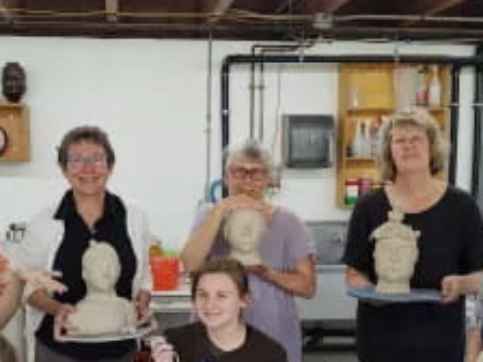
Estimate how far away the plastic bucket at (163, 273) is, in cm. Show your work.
Edge pixels: (165, 255), (165, 292)
True size ≈ 22.5 cm
Size in the image = 292 - 255 = 37 px
Focal length ≈ 800 px
Distance from the camera = focal length × true size / size in the image = 800 × 22.5 / 37 = 486.5 cm
